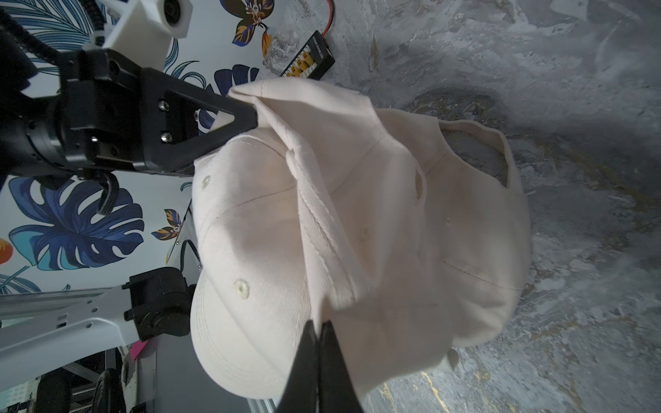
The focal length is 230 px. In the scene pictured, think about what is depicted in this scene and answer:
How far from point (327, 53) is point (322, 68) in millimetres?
21

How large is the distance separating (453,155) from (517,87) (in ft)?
0.251

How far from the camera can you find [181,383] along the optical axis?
0.486 metres

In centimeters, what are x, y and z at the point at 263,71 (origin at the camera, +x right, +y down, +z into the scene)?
(-12.2, -26.2, 49.8)

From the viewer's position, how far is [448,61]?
0.832 ft

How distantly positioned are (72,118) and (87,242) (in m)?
0.532

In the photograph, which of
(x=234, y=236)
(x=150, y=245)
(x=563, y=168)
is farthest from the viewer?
(x=150, y=245)

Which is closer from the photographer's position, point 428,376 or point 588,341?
point 588,341

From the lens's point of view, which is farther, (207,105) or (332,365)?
(207,105)

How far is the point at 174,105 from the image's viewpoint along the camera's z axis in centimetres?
18.2

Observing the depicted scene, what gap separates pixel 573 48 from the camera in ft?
0.628

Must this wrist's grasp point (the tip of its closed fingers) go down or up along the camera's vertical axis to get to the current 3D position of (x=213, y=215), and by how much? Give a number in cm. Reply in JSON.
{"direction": "up", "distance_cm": 4.4}

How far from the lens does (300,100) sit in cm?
17.1

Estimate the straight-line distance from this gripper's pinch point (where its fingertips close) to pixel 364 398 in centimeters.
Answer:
21.9

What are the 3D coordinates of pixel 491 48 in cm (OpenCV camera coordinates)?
(17.0, -14.2, 22.9)

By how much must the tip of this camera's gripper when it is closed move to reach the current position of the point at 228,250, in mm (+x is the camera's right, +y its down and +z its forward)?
(-46, -28, 18)

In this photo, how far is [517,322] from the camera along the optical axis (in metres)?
0.184

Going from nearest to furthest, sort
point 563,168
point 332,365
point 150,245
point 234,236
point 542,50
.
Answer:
point 332,365
point 234,236
point 563,168
point 542,50
point 150,245

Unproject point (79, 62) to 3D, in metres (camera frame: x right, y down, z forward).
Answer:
(-0.158, -0.085, 0.151)

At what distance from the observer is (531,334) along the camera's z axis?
178 millimetres

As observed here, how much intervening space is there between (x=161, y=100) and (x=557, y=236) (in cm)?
31.8

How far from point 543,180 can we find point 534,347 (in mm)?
122

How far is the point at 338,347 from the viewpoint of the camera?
7.6 centimetres

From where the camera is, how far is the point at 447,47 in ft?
0.843

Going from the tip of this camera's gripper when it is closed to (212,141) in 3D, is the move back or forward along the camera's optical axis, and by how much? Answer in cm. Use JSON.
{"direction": "forward", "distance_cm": 7.6}

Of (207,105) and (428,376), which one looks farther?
(428,376)
